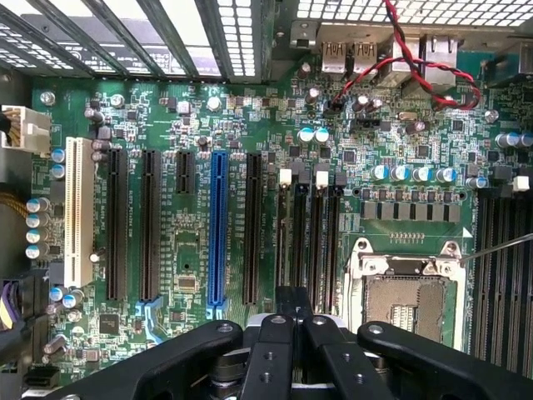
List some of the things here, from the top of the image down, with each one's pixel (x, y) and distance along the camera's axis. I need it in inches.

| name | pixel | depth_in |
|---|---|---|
| white plastic connector | [35, 127] | 7.1 |
| white plastic connector | [285, 175] | 7.2 |
| white plastic connector | [322, 177] | 7.2 |
| white plastic connector | [79, 182] | 7.2 |
| white plastic connector | [520, 183] | 7.2 |
| green motherboard | [405, 191] | 7.9 |

